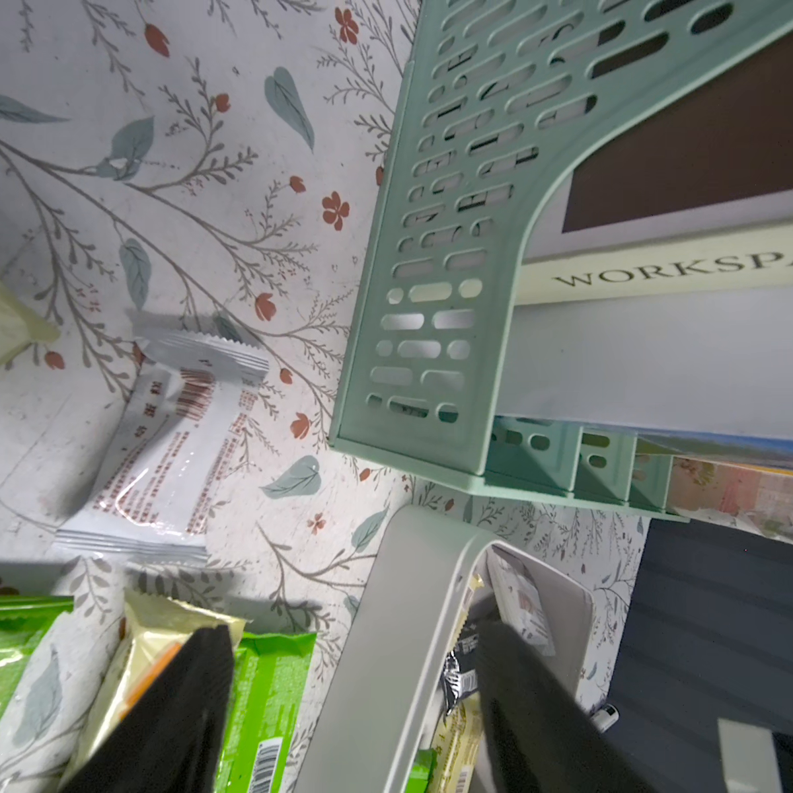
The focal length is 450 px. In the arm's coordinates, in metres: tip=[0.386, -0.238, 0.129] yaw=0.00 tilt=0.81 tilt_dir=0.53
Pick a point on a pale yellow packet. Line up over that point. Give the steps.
Pale yellow packet: at (160, 620)
Where the gripper would land: (176, 523)
Gap right in the image ≈ -0.006 m
Gap up in the image ≈ -0.035 m
Image right, in the arm's axes = (cos(yaw), sin(yaw)) = (cos(0.00), sin(0.00)) = (1.000, 0.000)
Image up, in the arm's axes = (-sin(yaw), cos(yaw)) = (0.000, 1.000)
Move = gap right × image right + gap up × image up = -0.006 × (1.000, 0.000) + (-0.035) × (0.000, 1.000) = (-0.006, -0.035) m
Target = tip + move = (0.386, -0.238) + (-0.006, -0.035) = (0.380, -0.273) m
Distance to move = √((-0.006)² + (-0.035)²) = 0.036 m
Lined up to begin with (within 0.02 m)? 0.036 ≥ 0.02, so no
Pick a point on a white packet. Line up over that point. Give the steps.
White packet: at (174, 444)
Where the gripper would land: (176, 523)
Gap right in the image ≈ -0.002 m
Gap up in the image ≈ 0.029 m
Image right, in the arm's axes = (cos(yaw), sin(yaw)) = (cos(0.00), sin(0.00)) = (1.000, 0.000)
Image up, in the arm's axes = (-sin(yaw), cos(yaw)) = (0.000, 1.000)
Move = gap right × image right + gap up × image up = -0.002 × (1.000, 0.000) + 0.029 × (0.000, 1.000) = (-0.002, 0.029) m
Target = tip + move = (0.386, -0.238) + (-0.002, 0.029) = (0.384, -0.209) m
Distance to move = √((-0.002)² + 0.029²) = 0.029 m
Lined up to begin with (within 0.02 m)? 0.029 ≥ 0.02, so no
